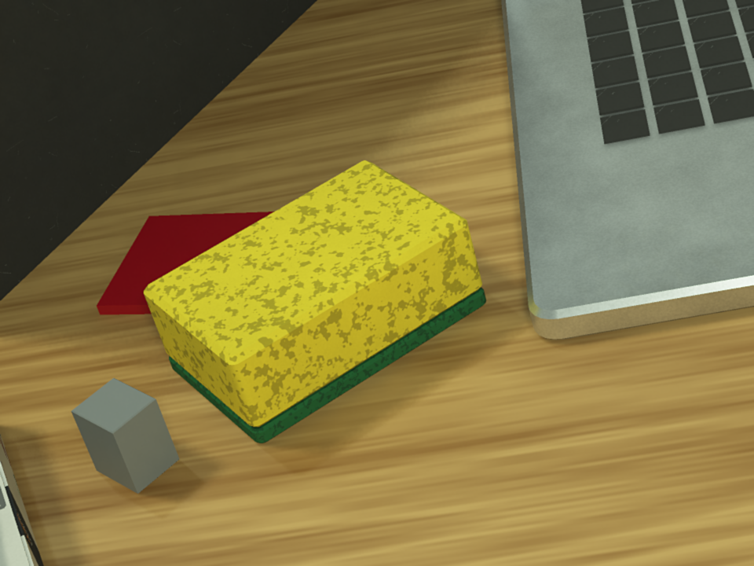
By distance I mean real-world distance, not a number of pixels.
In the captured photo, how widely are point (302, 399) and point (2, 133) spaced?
0.165 m

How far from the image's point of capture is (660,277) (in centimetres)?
57.3

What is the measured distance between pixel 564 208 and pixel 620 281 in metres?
0.047

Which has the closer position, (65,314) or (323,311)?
(323,311)

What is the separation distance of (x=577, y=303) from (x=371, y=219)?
72 millimetres

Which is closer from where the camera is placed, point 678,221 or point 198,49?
point 678,221

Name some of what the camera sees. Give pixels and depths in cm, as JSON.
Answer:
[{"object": "block", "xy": [126, 435], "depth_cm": 55.5}]

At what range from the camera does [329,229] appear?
59.4cm

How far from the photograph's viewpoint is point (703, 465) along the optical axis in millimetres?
520

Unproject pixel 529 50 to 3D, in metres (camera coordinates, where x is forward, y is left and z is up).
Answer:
(0.703, -0.058, 0.088)

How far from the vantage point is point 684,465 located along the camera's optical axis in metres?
0.521

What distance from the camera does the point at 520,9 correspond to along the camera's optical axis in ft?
2.396

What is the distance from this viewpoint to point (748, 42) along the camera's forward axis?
67.0 cm

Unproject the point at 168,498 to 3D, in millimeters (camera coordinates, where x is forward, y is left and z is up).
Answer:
(561, 63, -65)

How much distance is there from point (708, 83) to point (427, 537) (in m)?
0.219

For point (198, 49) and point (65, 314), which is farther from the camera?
point (198, 49)

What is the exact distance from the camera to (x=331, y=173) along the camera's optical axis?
27.09 inches

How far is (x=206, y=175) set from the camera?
0.707 m
